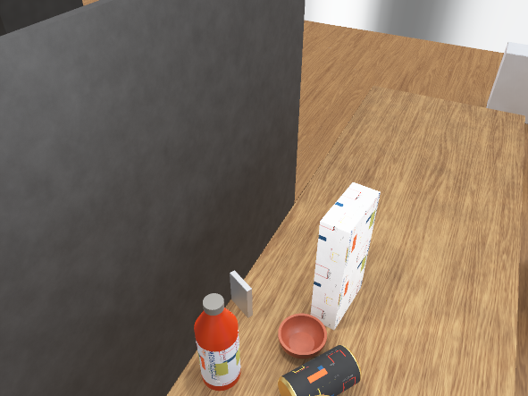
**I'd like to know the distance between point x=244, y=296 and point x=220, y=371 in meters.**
0.154 metres.

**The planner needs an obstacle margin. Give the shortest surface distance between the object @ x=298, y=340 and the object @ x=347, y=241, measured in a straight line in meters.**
0.015 metres.

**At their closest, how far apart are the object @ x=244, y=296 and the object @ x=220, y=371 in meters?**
0.085 metres.

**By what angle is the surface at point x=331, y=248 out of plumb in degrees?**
0°.

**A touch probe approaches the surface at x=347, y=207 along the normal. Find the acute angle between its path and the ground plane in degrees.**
90°.

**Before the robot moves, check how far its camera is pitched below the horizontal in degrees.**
38°.

